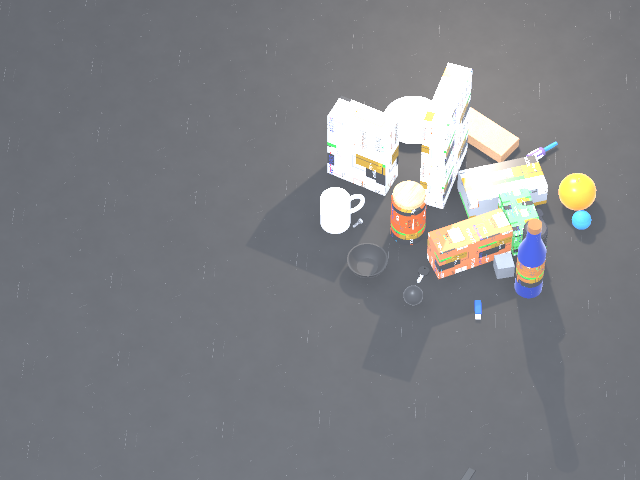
How far does the camera sit from the bowl at 367,260 in metres?
5.5
Tell me the distance from the viewpoint to the cube at 504,265. Give it in metres.
5.4
What distance separates the ball at 413,295 from the camera in metres?
5.4
How far does the point at 559,183 lie from the point of view of this shot in metres?
5.6
